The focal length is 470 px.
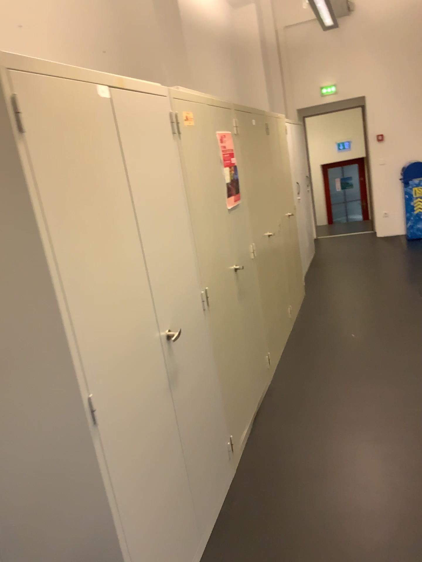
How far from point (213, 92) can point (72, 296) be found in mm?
3667

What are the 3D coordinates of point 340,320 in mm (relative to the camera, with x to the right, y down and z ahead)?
(1163, 407, 4195)

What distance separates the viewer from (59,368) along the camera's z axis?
4.10ft

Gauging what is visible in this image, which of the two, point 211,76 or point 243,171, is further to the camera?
point 211,76

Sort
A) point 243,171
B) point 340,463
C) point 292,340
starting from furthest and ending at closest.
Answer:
1. point 292,340
2. point 243,171
3. point 340,463

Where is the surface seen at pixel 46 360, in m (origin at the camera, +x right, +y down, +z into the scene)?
(-0.44, 0.23, 1.25)

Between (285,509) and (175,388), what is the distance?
31.5 inches

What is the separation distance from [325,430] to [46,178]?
2105mm

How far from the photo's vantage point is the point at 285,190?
16.4 ft

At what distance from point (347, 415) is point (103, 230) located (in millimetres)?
1961

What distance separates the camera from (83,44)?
292 centimetres

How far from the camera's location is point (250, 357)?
2.96 m

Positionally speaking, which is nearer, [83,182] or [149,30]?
[83,182]

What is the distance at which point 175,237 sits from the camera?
199 centimetres

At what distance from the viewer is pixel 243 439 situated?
2.66 m

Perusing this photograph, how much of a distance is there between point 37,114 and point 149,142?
67cm

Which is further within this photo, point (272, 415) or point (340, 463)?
point (272, 415)

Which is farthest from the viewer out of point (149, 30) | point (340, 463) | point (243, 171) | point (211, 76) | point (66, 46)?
point (211, 76)

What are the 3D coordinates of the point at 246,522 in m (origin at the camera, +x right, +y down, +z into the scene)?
(0.16, 1.09, 2.08)

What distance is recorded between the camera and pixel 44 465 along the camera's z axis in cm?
137

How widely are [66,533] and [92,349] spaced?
0.58 meters

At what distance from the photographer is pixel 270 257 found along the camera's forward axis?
3.71m

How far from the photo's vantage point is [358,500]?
6.85ft
